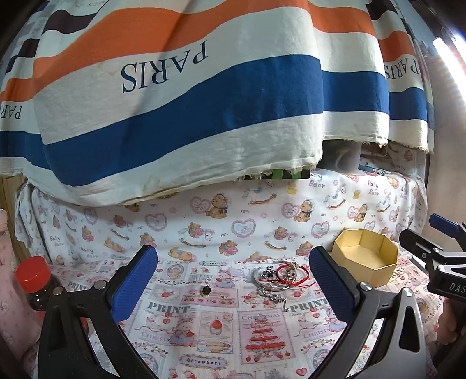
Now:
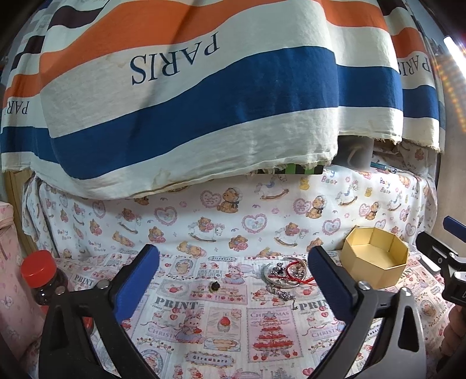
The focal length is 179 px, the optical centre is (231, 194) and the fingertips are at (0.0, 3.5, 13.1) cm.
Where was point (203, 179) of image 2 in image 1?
[192, 185]
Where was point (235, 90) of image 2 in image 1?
[223, 98]
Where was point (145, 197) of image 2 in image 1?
[136, 204]
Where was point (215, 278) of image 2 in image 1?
[206, 283]
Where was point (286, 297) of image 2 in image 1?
[276, 300]
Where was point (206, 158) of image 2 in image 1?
[195, 165]
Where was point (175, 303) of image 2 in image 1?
[167, 308]
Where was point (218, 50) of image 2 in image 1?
[207, 58]
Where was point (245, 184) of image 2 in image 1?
[233, 190]
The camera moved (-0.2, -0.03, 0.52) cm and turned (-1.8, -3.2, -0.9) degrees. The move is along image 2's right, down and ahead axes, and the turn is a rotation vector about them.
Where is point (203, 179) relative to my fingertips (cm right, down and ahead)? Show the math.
In image 1: (192, 185)
Lens distortion: small
Without the rotation = (192, 185) rotated by (1.8, 3.2, 0.9) degrees = (202, 179)
Disparity in x = 202 − 203 = -1 px, too small to triangulate
Depth ≈ 17.6 cm
Right of the camera = (x − centre x) × depth / focal length = (203 − 231) × 17.6 / 179 = -2.8 cm
Down from the camera = (y − centre y) × depth / focal length = (179 − 194) × 17.6 / 179 = -1.5 cm
From the fingertips = (right, down, depth) − fingertips = (-2.8, -1.5, 17.6) − (0.0, 3.5, 13.1) = (-2.8, -5.0, 4.5) cm
Would closing now pinch that exact spot? no
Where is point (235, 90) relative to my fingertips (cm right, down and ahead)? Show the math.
In image 1: (223, 98)
Lens distortion: too large to triangulate
Depth ≈ 14.0 cm
Right of the camera ≈ 0.3 cm
Down from the camera ≈ -9.2 cm
From the fingertips = (right, down, depth) − fingertips = (0.3, -9.2, 14.0) − (0.0, 3.5, 13.1) = (0.3, -12.7, 0.9) cm
Would closing now pinch that exact spot? no
